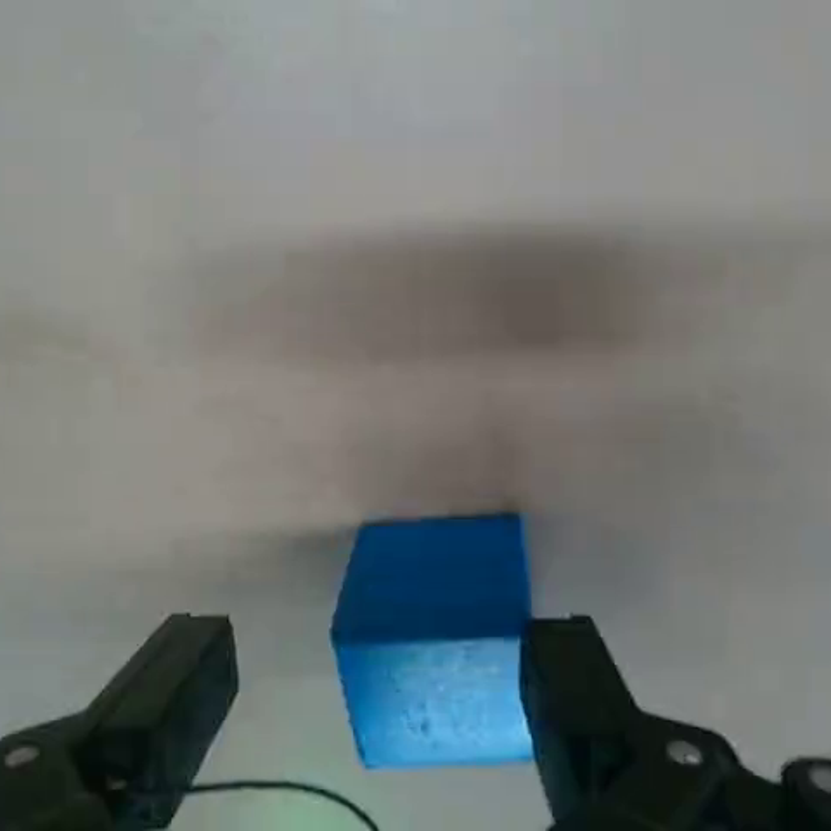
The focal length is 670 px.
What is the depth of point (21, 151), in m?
0.163
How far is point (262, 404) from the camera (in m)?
0.189
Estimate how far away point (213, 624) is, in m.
0.133
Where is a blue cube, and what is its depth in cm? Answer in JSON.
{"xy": [435, 632], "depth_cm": 15.9}
